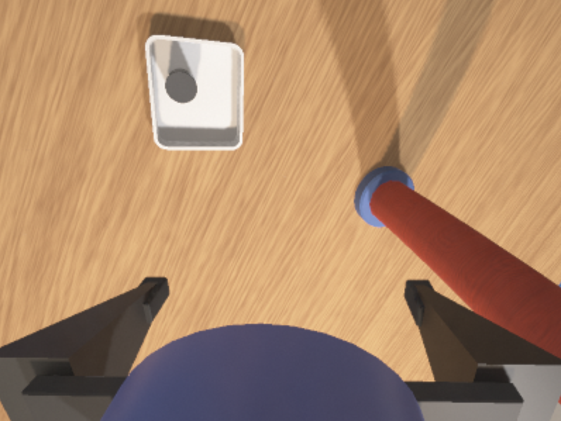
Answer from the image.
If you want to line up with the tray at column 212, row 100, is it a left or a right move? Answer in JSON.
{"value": "left"}
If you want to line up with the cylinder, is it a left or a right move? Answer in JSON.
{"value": "left"}
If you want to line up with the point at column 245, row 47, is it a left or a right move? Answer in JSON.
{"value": "left"}
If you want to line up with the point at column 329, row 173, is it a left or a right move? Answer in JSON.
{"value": "right"}
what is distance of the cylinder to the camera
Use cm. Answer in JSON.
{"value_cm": 28.9}
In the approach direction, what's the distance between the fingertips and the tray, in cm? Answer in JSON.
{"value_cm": 24.0}
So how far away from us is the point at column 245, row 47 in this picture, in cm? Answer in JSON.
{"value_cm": 33.6}
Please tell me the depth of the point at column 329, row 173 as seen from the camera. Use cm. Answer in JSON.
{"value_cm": 43.2}
